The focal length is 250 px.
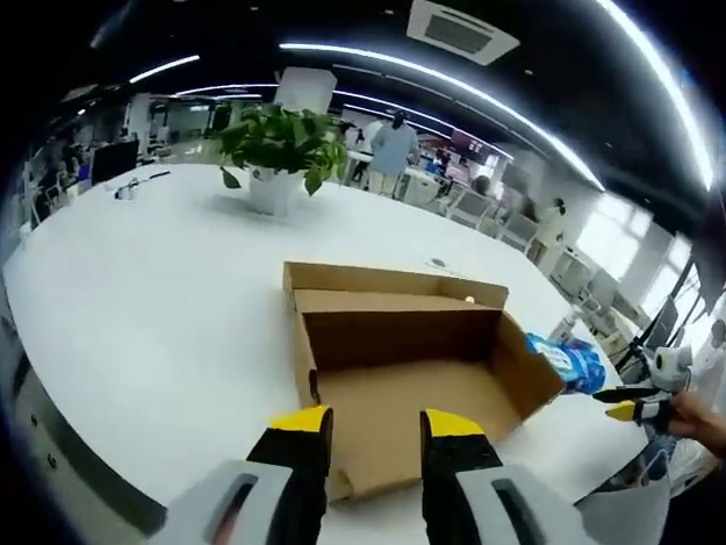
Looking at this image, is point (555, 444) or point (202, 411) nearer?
point (202, 411)

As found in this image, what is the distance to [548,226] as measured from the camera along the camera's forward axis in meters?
2.738

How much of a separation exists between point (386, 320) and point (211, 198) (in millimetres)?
672

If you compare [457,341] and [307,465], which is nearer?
[307,465]

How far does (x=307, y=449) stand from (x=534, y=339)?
47.2 cm

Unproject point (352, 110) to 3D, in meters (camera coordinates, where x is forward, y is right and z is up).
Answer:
(5.196, -0.316, 4.082)

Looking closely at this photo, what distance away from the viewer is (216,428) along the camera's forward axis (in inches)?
6.51

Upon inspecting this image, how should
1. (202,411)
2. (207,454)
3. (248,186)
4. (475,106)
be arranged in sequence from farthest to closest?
1. (475,106)
2. (248,186)
3. (202,411)
4. (207,454)

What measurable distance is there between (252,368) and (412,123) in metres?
6.215

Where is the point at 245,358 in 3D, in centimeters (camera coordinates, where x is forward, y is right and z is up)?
(24.5, -13.6, -9.5)

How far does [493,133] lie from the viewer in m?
4.317

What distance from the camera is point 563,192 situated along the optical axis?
3.562 m

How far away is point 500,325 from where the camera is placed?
317 mm

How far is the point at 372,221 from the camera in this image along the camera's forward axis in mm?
749

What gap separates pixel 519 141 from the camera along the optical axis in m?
3.913

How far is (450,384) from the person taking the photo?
0.938 feet

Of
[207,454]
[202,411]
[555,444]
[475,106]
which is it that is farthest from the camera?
[475,106]

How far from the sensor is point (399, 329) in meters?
0.269

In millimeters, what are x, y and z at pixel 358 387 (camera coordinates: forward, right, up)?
(252, -6, -128)

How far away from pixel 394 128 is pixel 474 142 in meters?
1.127

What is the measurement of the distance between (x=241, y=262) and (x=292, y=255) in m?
0.101

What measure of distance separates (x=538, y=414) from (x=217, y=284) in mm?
545

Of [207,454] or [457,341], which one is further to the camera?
[457,341]
